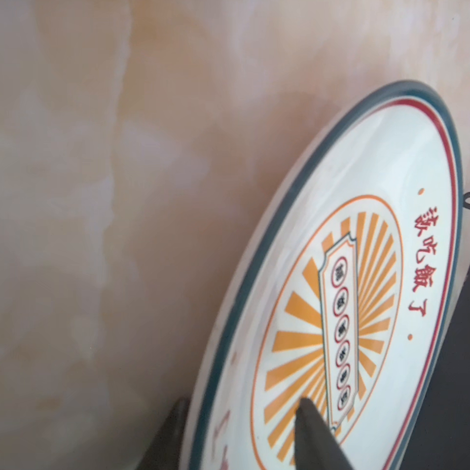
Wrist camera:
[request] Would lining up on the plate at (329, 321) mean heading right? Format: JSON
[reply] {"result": true}
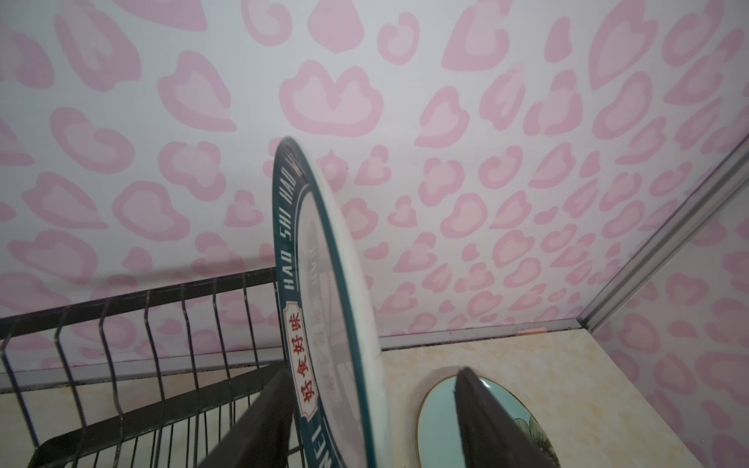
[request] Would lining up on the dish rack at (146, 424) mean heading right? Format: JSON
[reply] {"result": false}
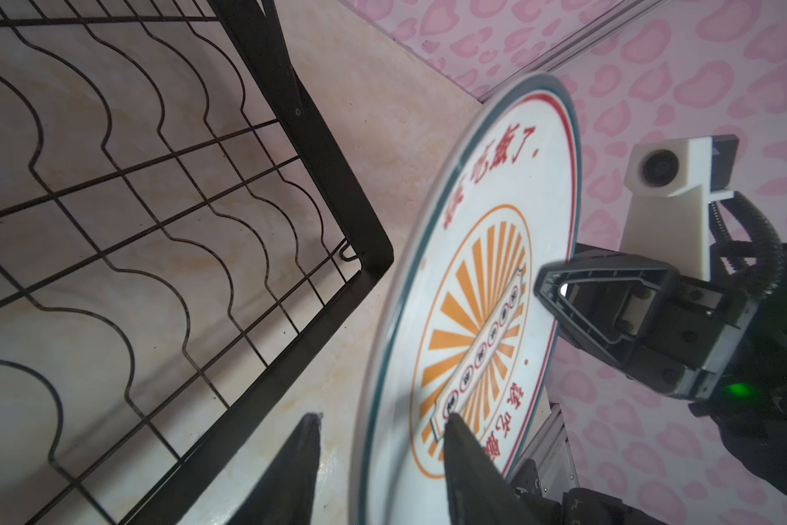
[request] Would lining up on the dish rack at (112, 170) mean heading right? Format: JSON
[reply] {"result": false}
